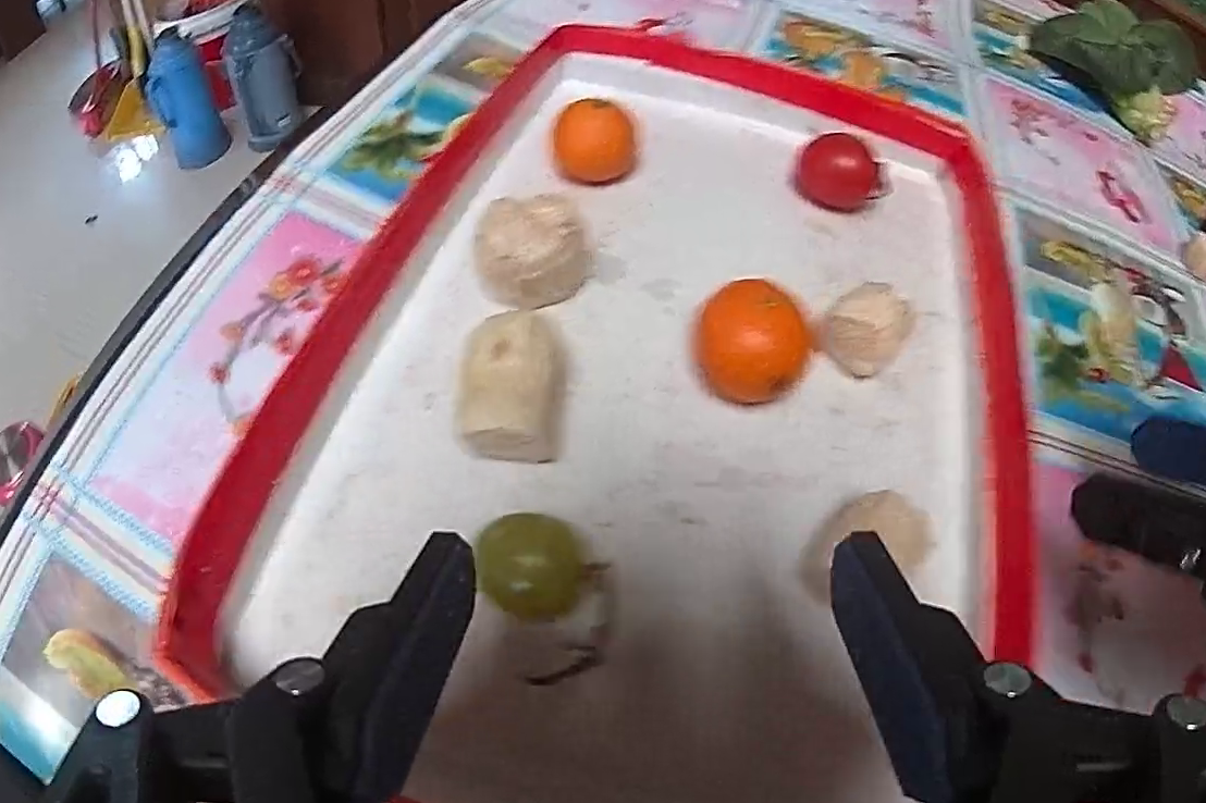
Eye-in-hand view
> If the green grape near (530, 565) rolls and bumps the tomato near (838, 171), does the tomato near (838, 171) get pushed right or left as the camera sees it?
right
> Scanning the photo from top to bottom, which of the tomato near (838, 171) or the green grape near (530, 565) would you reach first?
the tomato
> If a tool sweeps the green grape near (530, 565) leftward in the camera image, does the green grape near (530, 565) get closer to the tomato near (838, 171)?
no
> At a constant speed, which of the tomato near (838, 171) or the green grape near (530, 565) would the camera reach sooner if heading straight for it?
the green grape
